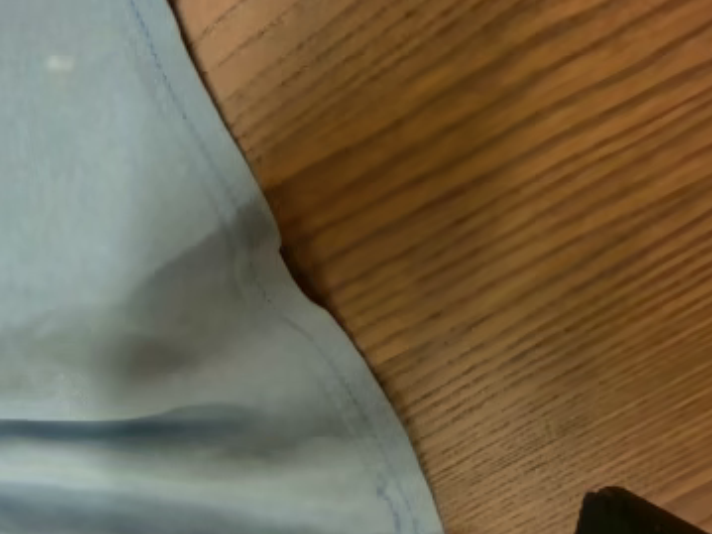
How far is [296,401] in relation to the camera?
0.210 meters

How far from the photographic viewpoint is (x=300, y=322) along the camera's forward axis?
203mm

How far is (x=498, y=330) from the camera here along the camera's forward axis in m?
0.209

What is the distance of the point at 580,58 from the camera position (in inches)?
7.43

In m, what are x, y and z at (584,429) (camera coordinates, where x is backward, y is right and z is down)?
(-0.222, 0.075, 0.054)

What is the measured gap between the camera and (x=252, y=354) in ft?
0.670

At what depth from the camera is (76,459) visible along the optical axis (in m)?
0.209

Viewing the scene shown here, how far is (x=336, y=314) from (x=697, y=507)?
145mm

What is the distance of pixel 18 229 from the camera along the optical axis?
0.186 metres

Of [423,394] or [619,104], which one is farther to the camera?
[423,394]

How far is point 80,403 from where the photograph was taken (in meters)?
0.204

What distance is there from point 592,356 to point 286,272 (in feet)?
0.332

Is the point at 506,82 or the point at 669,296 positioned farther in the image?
the point at 669,296

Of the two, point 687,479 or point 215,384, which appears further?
point 687,479

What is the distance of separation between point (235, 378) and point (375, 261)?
0.059m

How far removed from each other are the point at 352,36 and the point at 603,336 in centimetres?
12.1

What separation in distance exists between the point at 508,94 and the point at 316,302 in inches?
3.24

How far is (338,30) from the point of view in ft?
0.590

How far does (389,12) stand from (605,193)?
0.082 m

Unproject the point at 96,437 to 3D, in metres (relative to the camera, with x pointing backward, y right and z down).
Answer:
(-0.208, -0.088, 0.058)

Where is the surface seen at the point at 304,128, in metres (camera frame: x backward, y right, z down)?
(-0.186, -0.015, -0.040)
